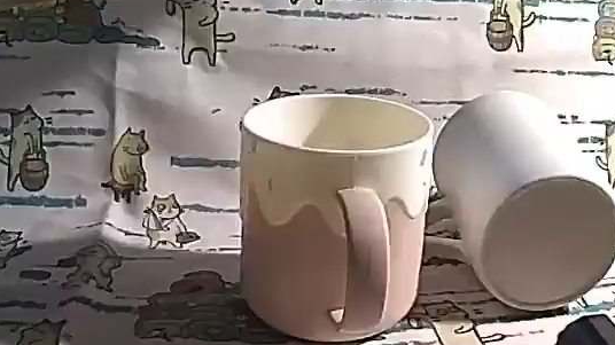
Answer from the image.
If you rotated the image a half turn, which side of the white cup located at (537, 213) would the beige cup located at (333, 171) be on, right or left?
[A] left [B] right

[B] right

If the beige cup located at (333, 171) slides left in the image, does the sideways gap between it and the white cup located at (537, 213) get smaller?
[A] no [B] yes

[A] no

